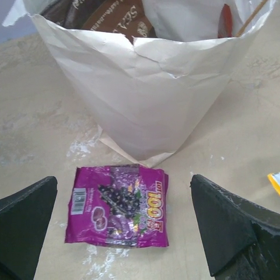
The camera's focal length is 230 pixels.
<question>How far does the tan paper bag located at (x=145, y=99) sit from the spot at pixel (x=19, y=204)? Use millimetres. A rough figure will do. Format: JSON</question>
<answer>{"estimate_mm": 195}</answer>
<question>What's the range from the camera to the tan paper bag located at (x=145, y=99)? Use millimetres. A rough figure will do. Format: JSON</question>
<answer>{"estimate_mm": 268}</answer>
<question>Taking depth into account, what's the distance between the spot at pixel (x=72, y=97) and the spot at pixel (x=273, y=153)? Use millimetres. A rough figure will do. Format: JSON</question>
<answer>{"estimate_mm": 445}</answer>
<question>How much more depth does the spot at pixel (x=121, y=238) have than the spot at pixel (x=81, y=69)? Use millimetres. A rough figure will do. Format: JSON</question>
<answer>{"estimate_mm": 82}</answer>
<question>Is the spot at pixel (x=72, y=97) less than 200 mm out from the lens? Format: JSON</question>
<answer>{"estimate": false}</answer>
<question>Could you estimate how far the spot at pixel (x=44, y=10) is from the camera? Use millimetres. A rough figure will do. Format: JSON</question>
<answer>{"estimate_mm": 266}</answer>
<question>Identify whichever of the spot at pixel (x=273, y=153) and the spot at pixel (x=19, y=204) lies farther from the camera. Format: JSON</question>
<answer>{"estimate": "spot at pixel (x=273, y=153)"}</answer>
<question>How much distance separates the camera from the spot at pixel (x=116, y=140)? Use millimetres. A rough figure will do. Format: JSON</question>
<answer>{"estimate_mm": 410}</answer>
